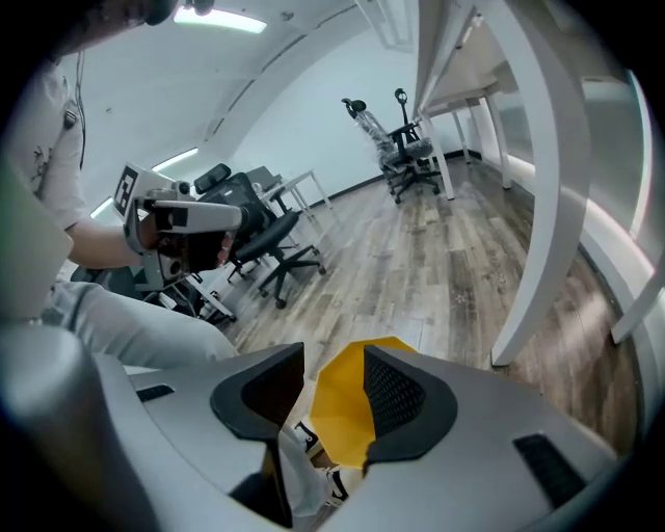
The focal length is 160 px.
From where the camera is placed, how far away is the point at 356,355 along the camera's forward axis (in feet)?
0.94

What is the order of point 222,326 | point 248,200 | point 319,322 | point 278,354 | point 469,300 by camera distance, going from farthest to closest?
point 222,326 > point 248,200 > point 319,322 > point 469,300 > point 278,354

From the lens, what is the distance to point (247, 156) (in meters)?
3.20

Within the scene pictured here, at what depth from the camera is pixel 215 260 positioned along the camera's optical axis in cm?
18.0

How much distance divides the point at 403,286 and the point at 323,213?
2.33 metres

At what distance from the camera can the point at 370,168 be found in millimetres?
2547

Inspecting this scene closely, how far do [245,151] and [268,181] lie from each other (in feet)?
7.37

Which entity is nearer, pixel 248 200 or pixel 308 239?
pixel 248 200

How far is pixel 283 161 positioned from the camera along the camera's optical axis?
303.0cm

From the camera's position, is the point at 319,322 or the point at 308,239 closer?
the point at 319,322

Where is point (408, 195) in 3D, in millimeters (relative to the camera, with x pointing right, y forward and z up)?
(796, 1478, 777)

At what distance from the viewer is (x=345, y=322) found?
2.331ft

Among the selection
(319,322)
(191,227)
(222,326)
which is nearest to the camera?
(191,227)

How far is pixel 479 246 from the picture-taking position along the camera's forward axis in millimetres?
597

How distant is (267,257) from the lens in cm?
234.7

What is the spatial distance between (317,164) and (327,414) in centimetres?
356.1

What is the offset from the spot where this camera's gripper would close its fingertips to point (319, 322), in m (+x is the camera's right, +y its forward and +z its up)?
(-0.064, 0.686, -0.223)

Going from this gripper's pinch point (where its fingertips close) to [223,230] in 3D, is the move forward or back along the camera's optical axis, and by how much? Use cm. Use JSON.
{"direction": "forward", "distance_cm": 3.6}

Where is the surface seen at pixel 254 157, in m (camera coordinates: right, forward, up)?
(-1.965, 3.181, 2.787)

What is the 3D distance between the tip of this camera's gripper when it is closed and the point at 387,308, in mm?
608

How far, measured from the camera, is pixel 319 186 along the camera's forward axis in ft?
8.38

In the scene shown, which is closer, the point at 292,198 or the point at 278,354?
the point at 278,354

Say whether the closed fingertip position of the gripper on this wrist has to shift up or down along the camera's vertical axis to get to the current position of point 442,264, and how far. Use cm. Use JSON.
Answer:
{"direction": "up", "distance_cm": 7.7}

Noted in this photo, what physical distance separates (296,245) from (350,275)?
126.5 cm

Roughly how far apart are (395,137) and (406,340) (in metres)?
1.54

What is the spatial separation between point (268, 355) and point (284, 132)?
3.90m

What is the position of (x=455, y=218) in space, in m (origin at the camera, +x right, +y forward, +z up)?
(0.784, 0.836, 0.327)
